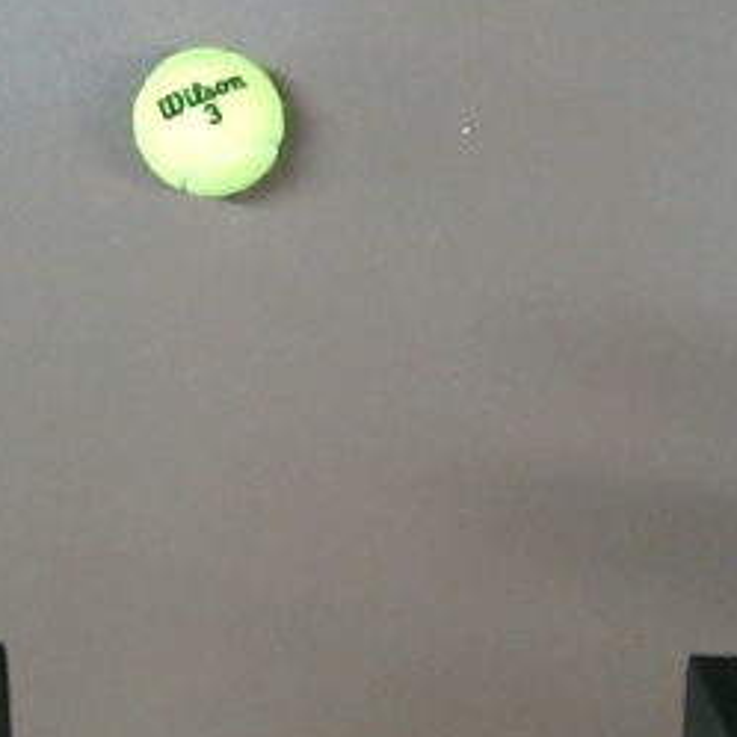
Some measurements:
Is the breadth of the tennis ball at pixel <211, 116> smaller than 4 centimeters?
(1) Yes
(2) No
(2) No
